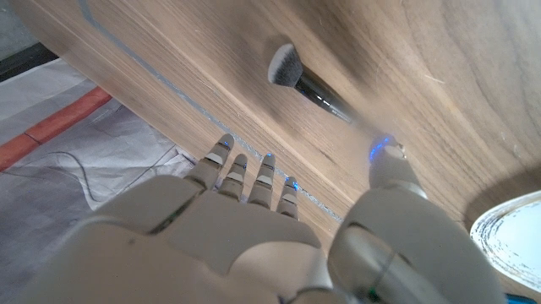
Depth of point column 331, row 116 from the viewer in mm? Leave out the unit. -> 204
Relative to the camera, is point column 407, row 152 nearer than point column 323, row 203? Yes or no? -> Yes
Point column 448, row 181 is how far from point column 309, row 187 in mm? Leave out the unit. -> 194
Out of point column 448, row 181 and point column 476, row 44, which one is the farther away? -> point column 448, row 181
Camera-to-point column 314, row 22 range in mm? Leave out the unit. -> 146
Estimate depth: point column 309, row 187. Report lengths in mm. Leave out the unit. -> 350
Please give distance of point column 407, row 152 from point column 323, row 203. Report lengths in mm. Leave out the unit. -> 205
